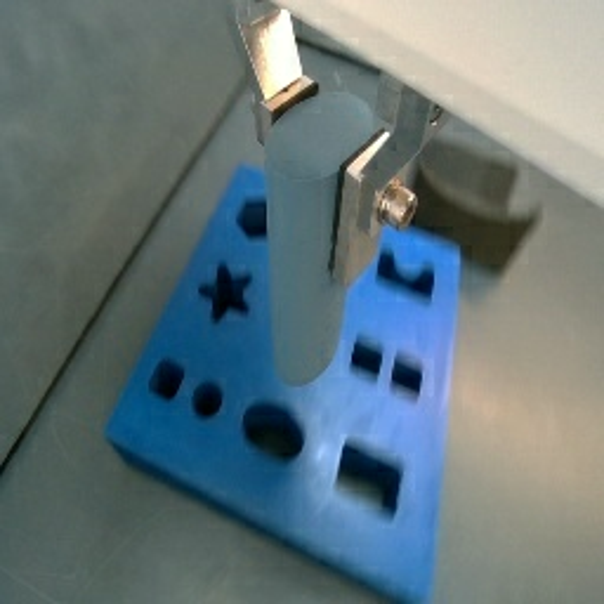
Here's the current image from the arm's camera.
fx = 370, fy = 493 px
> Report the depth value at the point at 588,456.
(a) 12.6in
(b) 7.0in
a
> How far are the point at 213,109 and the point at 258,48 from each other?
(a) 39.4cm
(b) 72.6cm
a
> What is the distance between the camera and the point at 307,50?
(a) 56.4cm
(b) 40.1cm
a
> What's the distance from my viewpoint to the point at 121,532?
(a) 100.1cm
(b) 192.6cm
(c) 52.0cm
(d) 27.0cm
d
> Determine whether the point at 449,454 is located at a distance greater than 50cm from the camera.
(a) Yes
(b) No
b
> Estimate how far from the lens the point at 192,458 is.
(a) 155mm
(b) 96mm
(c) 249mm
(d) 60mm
c
